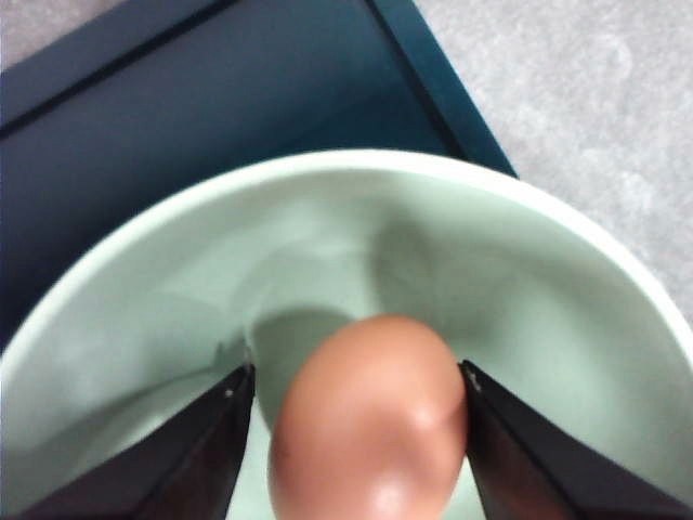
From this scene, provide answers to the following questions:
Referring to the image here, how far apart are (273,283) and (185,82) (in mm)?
59

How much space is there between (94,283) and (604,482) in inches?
3.31

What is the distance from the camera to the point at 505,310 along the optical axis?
0.120 m

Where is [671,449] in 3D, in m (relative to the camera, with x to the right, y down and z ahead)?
(0.057, 0.035, 0.091)

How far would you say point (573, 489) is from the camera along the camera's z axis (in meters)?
0.073

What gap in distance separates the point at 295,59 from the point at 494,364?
9.8 cm

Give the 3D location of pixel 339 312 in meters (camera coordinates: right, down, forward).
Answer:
(-0.006, 0.015, 0.136)

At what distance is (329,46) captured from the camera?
136mm

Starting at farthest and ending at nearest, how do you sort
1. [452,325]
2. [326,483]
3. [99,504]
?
1. [452,325]
2. [326,483]
3. [99,504]

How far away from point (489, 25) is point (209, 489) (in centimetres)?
13.9

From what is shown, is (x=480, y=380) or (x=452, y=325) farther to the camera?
(x=452, y=325)

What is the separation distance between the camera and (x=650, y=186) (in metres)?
0.150

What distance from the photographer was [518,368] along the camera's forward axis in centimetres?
12.3

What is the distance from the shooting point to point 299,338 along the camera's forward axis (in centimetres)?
13.5

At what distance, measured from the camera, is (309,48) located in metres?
0.136

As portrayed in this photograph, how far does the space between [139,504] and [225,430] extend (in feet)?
0.097

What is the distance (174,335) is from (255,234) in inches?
1.21

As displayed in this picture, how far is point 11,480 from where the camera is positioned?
0.081 m

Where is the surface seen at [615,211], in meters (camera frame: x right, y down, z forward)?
(0.077, -0.014, 0.150)

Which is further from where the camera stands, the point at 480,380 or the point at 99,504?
the point at 480,380

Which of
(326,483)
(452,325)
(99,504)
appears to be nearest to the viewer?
(99,504)

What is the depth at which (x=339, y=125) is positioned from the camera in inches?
5.38

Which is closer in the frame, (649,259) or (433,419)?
(433,419)
